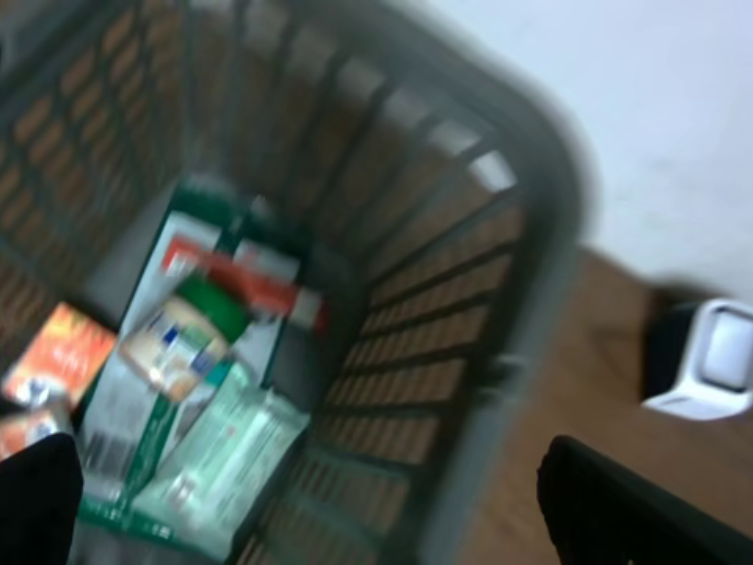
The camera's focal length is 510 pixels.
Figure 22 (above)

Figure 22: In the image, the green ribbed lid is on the left.
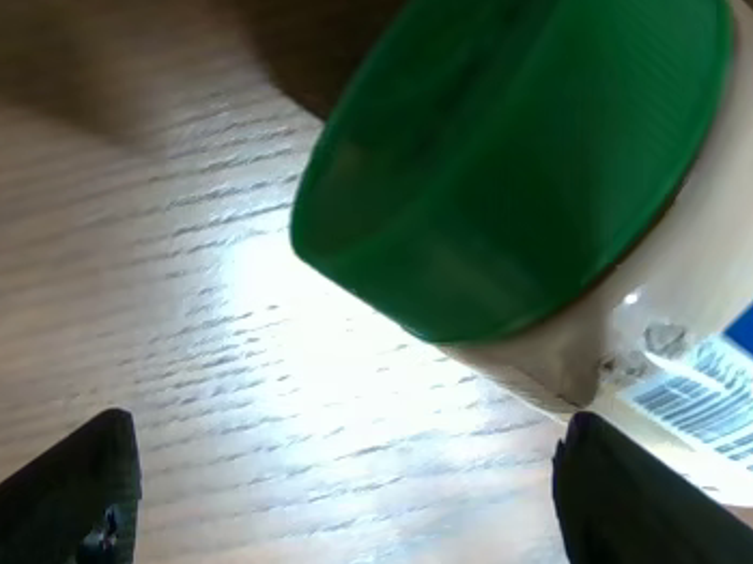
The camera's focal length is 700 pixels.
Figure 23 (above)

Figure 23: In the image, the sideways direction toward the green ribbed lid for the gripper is right.
